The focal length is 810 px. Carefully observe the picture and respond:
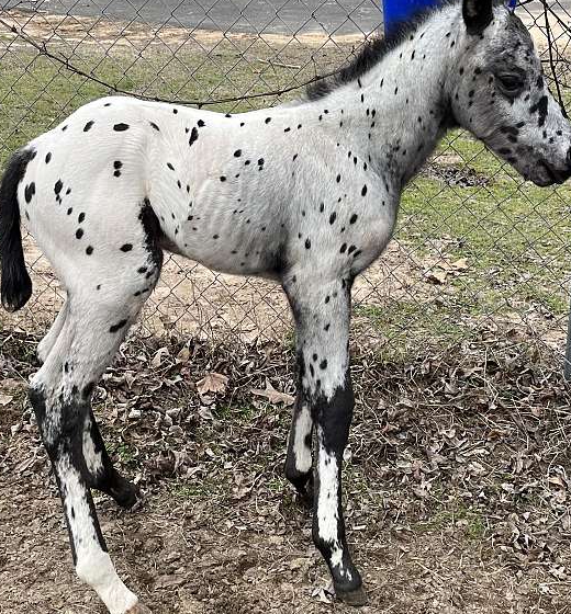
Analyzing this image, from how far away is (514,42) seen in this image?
2.67 m

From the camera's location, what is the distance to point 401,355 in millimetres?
4361

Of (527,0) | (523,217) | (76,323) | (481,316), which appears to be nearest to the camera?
(76,323)

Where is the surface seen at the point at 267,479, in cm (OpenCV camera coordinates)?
(-8, 78, 364)

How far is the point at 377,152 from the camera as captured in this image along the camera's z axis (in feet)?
9.49

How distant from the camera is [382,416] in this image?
3.97 m

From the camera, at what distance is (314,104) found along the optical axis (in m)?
2.95

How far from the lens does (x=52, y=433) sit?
2.87m

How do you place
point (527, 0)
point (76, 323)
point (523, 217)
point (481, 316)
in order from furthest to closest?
point (523, 217)
point (481, 316)
point (527, 0)
point (76, 323)

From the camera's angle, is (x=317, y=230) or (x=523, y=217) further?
(x=523, y=217)

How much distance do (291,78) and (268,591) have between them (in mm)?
6848

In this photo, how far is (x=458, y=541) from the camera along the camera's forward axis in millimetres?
3300

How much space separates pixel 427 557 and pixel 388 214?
138cm

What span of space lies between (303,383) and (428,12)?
4.56 ft

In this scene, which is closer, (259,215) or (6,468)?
(259,215)

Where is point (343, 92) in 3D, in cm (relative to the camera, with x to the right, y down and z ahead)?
(21, -78, 293)

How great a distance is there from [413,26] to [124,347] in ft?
7.89

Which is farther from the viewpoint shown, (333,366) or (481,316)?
(481,316)

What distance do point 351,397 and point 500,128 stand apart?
109cm

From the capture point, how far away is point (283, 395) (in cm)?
412

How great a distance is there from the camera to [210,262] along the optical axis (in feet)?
9.73

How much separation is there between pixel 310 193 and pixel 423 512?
4.95 feet

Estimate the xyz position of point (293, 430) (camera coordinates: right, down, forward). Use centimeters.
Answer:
(3, 51, 337)
